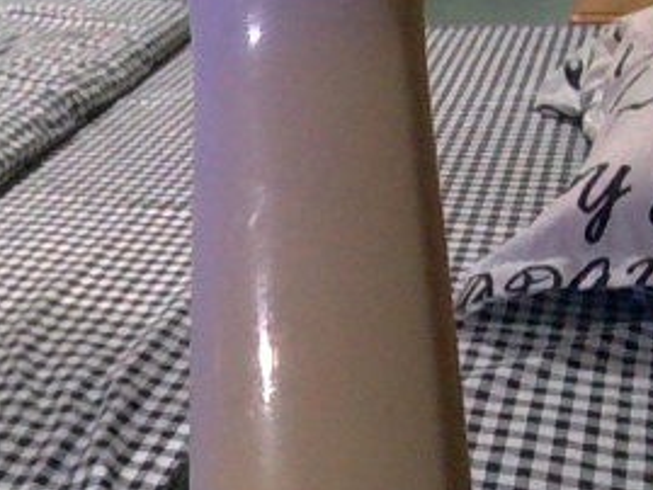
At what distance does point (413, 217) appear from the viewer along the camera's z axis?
8.9 cm

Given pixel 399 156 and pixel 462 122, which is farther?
pixel 462 122

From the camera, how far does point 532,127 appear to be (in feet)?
4.539

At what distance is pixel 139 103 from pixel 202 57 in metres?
1.538

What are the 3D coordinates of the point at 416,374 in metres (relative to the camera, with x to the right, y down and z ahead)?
(0.007, 0.011, 0.081)

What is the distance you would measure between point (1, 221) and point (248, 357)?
118.2cm

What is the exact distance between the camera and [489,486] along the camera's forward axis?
72.2 centimetres

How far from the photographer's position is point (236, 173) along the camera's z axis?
90 millimetres

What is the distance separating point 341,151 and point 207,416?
0.088 ft

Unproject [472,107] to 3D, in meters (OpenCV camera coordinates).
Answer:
(0.212, -0.202, 1.470)

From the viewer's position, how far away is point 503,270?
0.896 meters

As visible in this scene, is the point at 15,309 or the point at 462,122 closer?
the point at 15,309

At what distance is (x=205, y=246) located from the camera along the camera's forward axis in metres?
0.090

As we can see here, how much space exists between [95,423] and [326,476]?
2.480 ft

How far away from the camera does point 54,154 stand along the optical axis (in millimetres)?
1409

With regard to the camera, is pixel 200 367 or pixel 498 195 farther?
pixel 498 195

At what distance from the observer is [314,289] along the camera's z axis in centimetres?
8.3
